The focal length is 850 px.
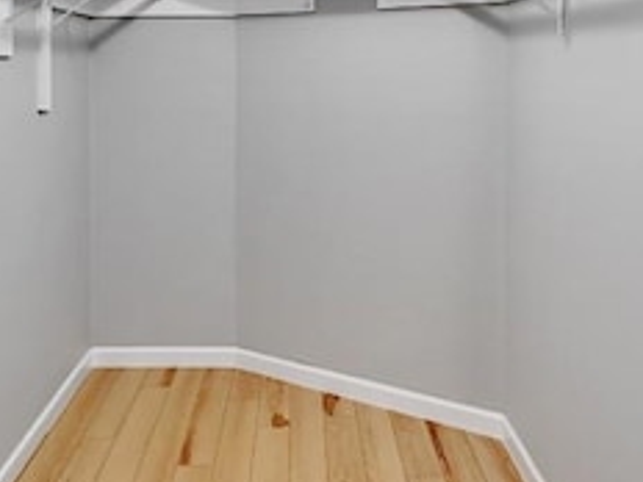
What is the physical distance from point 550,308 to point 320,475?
0.93 m

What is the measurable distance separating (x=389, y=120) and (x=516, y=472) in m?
1.31

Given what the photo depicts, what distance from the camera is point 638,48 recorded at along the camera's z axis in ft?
6.28

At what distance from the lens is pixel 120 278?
3.79 m

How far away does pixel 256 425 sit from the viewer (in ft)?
10.8

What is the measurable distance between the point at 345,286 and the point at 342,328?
0.17 metres

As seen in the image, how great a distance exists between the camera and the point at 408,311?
3357 millimetres

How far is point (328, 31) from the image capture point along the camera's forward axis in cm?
336

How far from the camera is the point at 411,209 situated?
3278mm

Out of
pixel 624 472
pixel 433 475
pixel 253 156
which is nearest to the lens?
pixel 624 472

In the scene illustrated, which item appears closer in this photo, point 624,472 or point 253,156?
point 624,472

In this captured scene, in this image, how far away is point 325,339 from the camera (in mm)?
3590

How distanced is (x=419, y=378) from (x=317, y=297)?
1.74 ft

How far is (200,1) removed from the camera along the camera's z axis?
11.6 ft

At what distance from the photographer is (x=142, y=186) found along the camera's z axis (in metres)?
3.72

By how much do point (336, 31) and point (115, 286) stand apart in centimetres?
149

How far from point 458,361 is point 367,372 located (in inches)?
16.0

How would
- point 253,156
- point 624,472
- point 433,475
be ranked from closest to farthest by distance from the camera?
point 624,472
point 433,475
point 253,156

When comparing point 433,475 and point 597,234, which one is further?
point 433,475

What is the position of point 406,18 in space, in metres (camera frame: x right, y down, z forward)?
(0.32, -0.85, 3.16)

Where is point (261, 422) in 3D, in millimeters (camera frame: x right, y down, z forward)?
(-229, 661, 3307)

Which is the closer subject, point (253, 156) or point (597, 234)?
point (597, 234)

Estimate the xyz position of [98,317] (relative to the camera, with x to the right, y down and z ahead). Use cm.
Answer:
(-99, 32, 381)
